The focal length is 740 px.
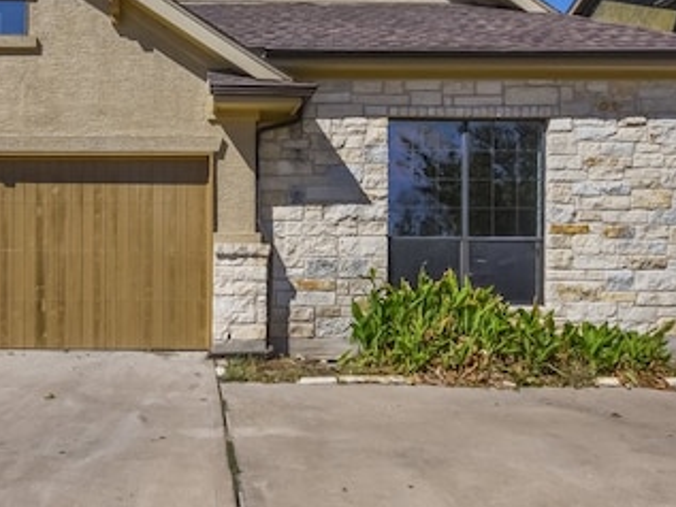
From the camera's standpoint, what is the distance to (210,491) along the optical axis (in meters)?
4.14

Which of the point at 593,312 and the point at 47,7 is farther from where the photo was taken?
the point at 593,312

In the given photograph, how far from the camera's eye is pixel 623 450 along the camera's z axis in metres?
5.51

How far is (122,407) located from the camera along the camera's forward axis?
583 cm

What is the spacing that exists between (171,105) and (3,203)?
7.16ft

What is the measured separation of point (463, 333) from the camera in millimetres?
7888

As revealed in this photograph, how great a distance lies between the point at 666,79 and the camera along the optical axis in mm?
9070

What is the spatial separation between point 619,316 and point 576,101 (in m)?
2.48

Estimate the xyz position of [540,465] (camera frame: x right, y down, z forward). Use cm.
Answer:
(126, 136, 505)

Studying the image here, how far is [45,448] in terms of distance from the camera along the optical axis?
15.5 ft

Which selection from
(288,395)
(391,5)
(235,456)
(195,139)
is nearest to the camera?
(235,456)

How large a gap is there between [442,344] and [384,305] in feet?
2.29

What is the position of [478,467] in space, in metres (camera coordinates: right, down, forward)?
(0.86, 1.36, 4.92)

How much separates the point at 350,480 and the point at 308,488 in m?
0.32

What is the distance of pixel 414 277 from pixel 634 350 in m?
2.29

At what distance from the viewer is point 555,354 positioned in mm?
8006

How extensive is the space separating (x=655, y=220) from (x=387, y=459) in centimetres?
550

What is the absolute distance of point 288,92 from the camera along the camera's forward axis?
24.8 feet

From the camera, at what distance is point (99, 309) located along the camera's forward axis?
25.9 ft

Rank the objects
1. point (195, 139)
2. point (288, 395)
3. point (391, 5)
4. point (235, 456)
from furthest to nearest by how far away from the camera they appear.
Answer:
point (391, 5), point (195, 139), point (288, 395), point (235, 456)

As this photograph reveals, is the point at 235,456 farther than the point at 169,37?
No

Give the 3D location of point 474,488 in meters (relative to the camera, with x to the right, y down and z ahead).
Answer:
(0.77, 1.37, 4.52)
